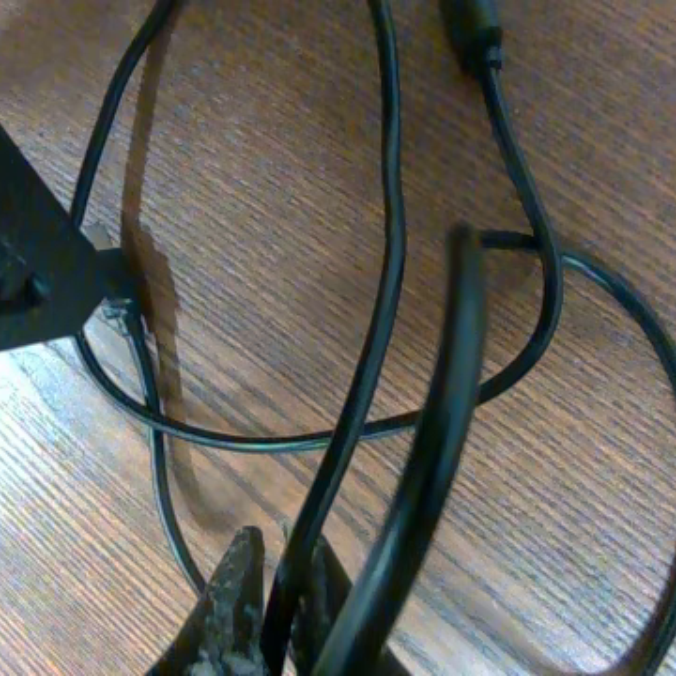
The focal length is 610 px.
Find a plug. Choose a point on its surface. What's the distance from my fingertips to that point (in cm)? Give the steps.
Where the fingertips would meet: pixel (288, 559), depth ~ 9.5 cm
Plug: pixel (485, 30), depth ~ 12.7 cm
Forward = object depth - fingertip depth = 12.7 - 9.5 = 3.2 cm
Right of the fingertips ~ 4.1 cm
Down from the fingertips ~ -9.9 cm
Total distance = sqrt(forward**2 + right**2 + down**2) = sqrt(3.2**2 + 4.1**2 + (-9.9)**2) = 11.2 cm
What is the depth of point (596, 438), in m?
0.12
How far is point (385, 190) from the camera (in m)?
0.14
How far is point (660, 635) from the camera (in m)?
0.12
